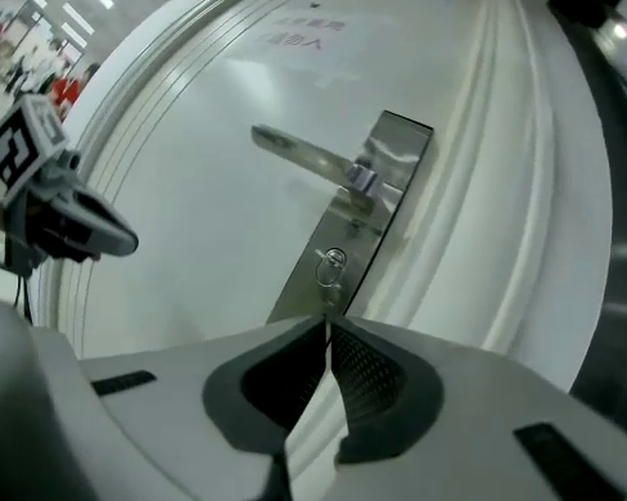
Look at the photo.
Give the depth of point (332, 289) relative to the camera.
0.197 meters
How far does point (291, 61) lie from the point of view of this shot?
0.255 meters
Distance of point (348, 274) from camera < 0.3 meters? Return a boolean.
True
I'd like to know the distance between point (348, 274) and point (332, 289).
0.023 meters
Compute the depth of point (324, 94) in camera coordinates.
0.231 meters
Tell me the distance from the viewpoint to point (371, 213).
0.194 meters
